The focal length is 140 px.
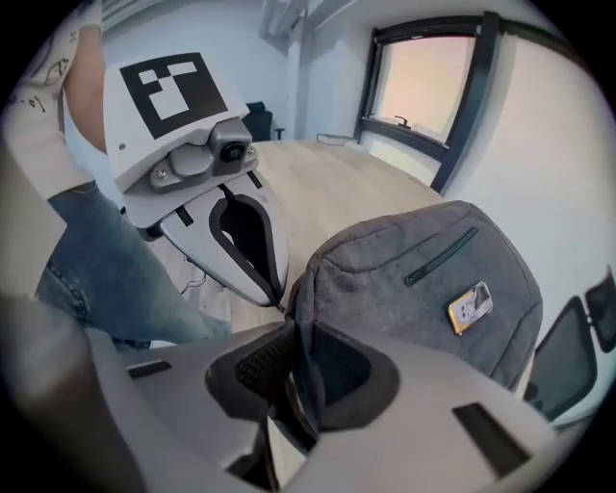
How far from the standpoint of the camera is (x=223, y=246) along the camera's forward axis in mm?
91

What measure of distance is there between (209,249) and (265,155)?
2.043 ft

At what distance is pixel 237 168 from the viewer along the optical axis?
9.5cm

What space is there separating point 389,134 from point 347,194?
98.5cm

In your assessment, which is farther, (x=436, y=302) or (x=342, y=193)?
(x=342, y=193)

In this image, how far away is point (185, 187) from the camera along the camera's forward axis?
0.239 feet

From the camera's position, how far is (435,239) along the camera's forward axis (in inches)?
6.43

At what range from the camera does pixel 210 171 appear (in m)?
0.081

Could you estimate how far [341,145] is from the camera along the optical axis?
759 millimetres

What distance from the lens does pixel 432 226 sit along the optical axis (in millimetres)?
172

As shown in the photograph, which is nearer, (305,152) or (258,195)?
(258,195)

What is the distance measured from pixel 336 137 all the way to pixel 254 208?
0.973 meters

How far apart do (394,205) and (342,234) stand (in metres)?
0.273

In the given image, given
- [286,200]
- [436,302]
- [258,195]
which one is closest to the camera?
[258,195]

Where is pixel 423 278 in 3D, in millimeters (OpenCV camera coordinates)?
(145, 36, 150)

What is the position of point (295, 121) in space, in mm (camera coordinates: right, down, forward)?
(-129, -1523, 1404)

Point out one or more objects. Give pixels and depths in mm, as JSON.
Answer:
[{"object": "bag", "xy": [423, 280], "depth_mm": 149}]

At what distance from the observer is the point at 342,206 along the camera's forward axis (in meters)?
0.309
